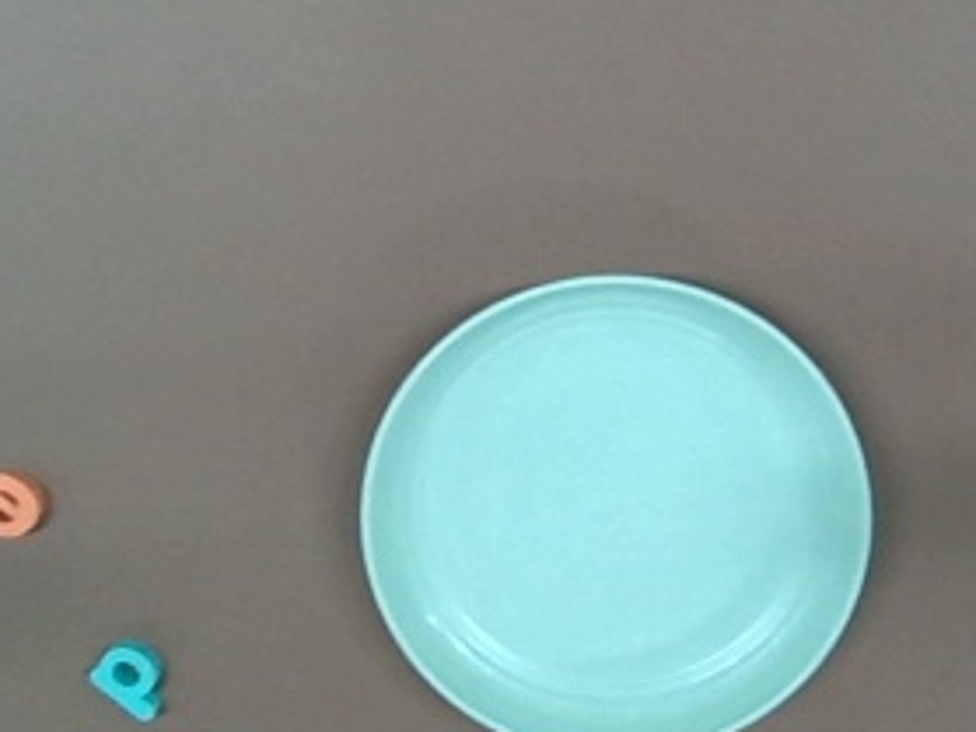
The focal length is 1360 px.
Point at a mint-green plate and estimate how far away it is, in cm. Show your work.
Location: (620, 492)
Endpoints: (362, 518), (869, 518)
Apparent span = 869 - 362 = 507 px
Actual span: about 19.9 cm
Distance from the camera = focal length * actual span / apparent span = 1360 * 19.9 / 507 = 53.4 cm
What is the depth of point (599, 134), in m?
0.525
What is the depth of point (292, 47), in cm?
52.0
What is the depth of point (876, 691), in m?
0.567
